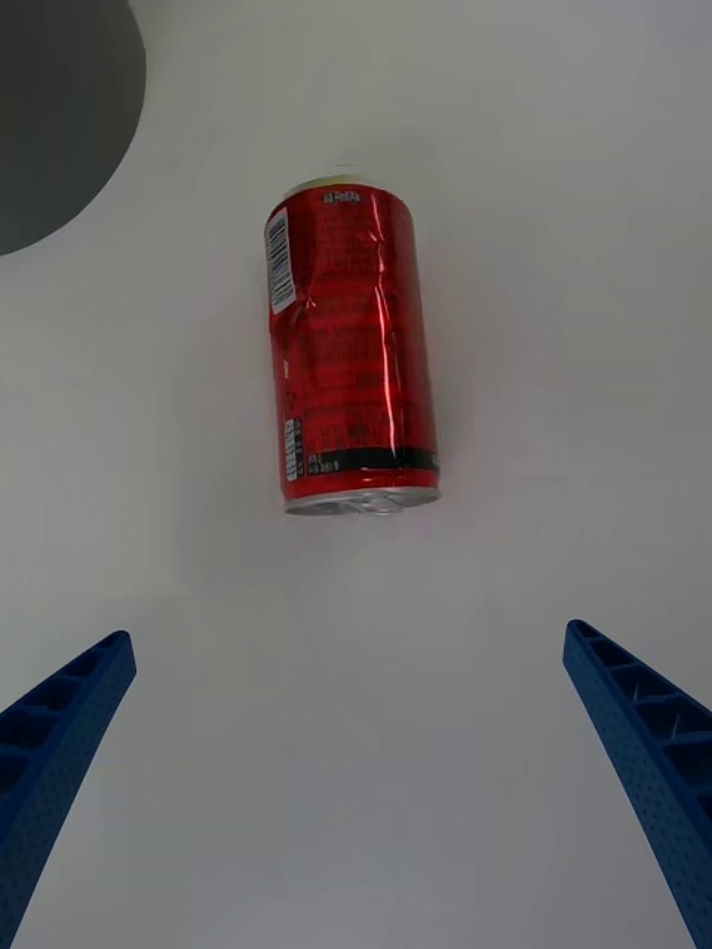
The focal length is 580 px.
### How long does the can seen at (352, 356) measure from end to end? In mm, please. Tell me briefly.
The true length of the can seen at (352, 356), not its pixel size, is 111 mm.

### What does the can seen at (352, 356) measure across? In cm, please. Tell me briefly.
Side to side, the width of the can seen at (352, 356) is about 5.0 cm.

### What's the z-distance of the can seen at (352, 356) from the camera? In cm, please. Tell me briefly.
Measured from the camera, the can seen at (352, 356) is 17.7 cm away.

